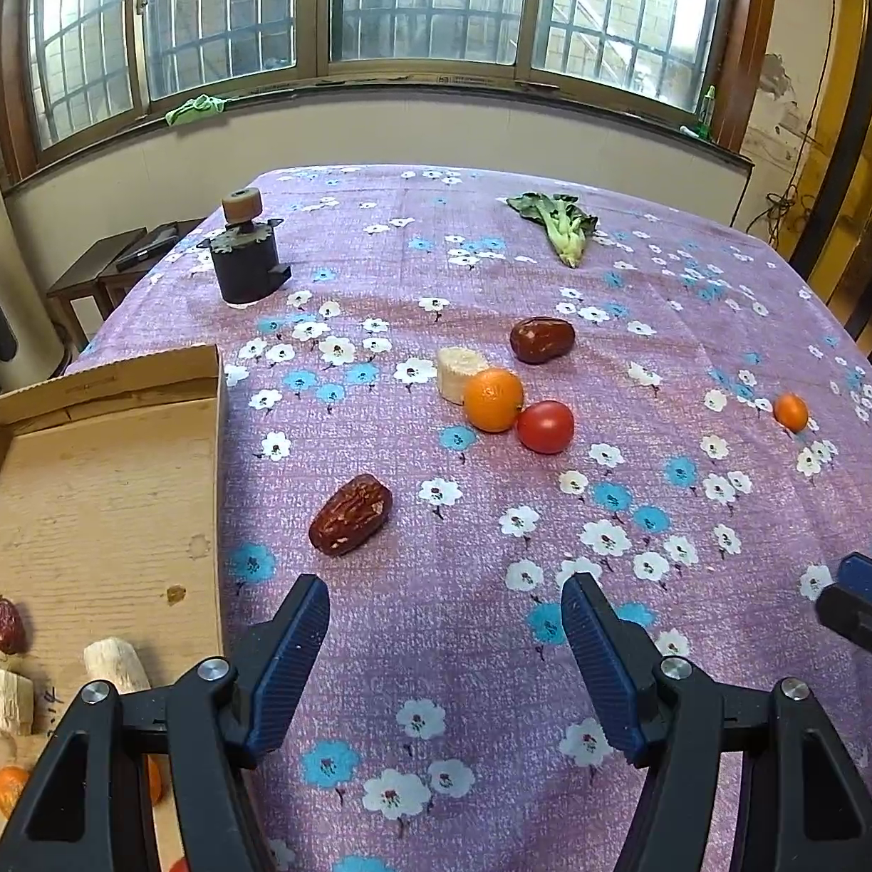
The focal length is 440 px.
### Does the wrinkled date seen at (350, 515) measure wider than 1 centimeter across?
Yes.

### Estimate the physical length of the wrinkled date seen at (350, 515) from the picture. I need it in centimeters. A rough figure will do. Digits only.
4

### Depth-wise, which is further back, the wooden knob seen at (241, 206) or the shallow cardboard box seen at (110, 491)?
wooden knob

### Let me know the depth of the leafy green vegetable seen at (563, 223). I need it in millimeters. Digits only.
411

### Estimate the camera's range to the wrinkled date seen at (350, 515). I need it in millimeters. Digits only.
196

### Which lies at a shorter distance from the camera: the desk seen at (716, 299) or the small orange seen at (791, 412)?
small orange

